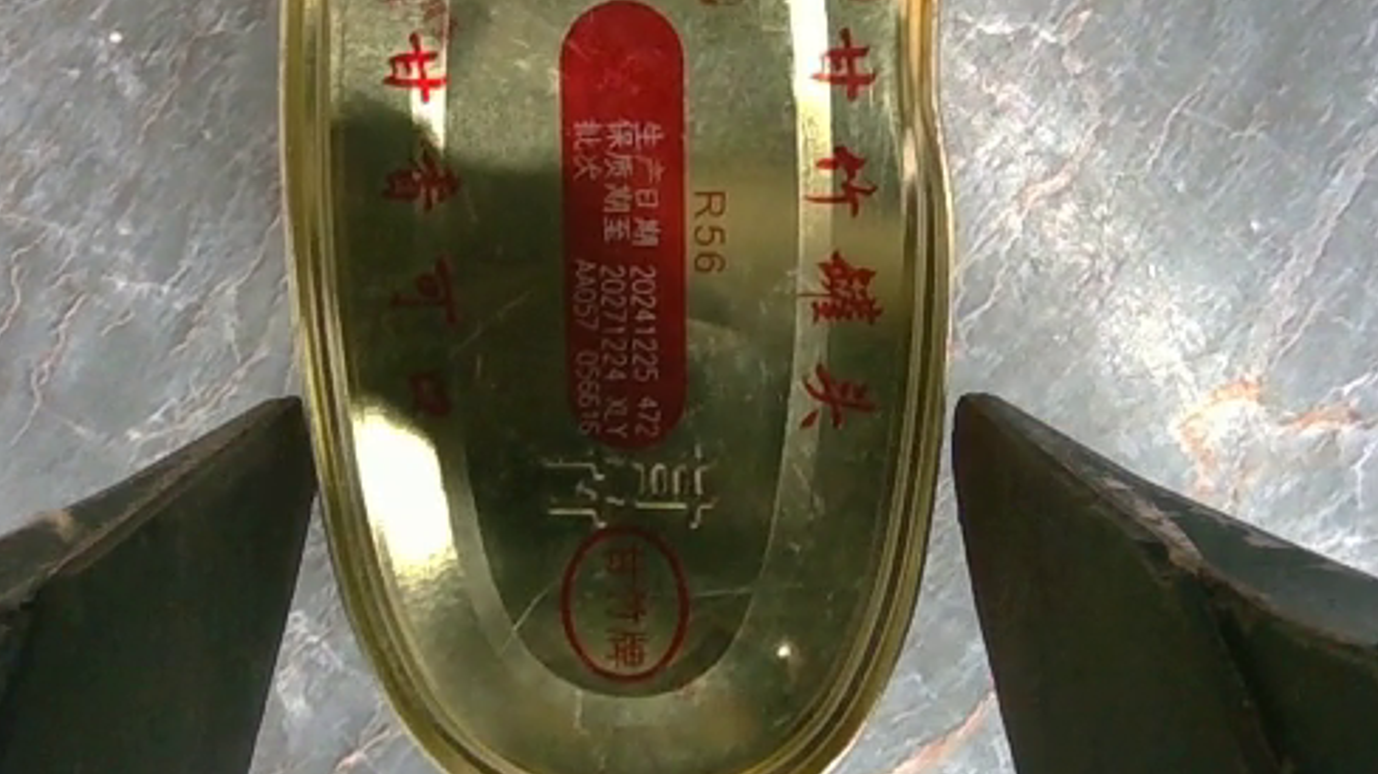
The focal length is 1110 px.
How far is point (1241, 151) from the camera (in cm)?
15.8
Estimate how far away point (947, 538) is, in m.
0.170
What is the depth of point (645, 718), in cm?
12.8
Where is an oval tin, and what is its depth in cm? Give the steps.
Position in the image: (622, 241)
Edges: (289, 224), (947, 224)
Size in the image = 947 − 289 = 658 px
True size ≈ 7.3 cm
Depth = focal length × true size ÷ size in the image = 1110 × 7.3 ÷ 658 = 12.3 cm
